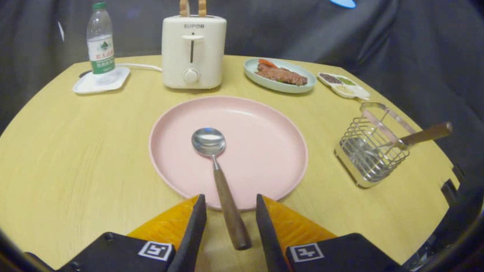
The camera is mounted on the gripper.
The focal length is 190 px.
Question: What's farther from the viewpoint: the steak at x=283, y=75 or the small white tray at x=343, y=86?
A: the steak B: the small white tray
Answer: B

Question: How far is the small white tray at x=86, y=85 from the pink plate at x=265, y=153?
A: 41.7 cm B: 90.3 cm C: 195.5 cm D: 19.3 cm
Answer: A

